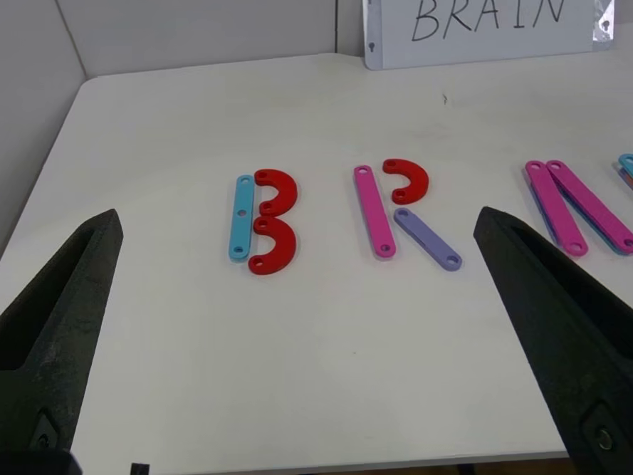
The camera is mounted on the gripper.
Input: How far back from the lens is the spot at [253, 80]? I need it in m. Digits only.
Output: 0.672
Input: Let me know the depth of the spot at [4, 239]. I need it in m. Digits only.
Output: 0.525
Input: How far from the camera would you say the spot at [383, 217] is? I need it in m. Digits only.
Output: 0.462
Input: Of the spot at [200, 215] and the spot at [189, 367], which one is farther from the camera?
Output: spot at [200, 215]
